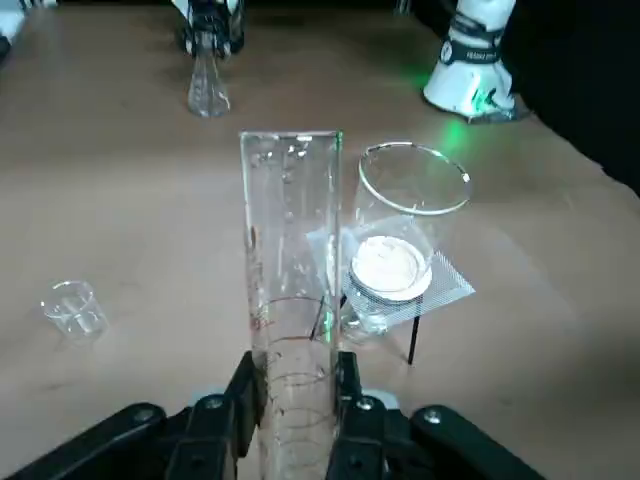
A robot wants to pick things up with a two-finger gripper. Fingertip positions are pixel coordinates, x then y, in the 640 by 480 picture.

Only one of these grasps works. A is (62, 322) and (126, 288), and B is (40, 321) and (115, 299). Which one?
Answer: B

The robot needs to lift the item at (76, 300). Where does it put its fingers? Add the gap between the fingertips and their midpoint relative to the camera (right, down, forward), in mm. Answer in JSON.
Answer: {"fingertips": [[45, 328], [105, 295]], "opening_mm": 69, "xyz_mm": [-289, 78, 453]}

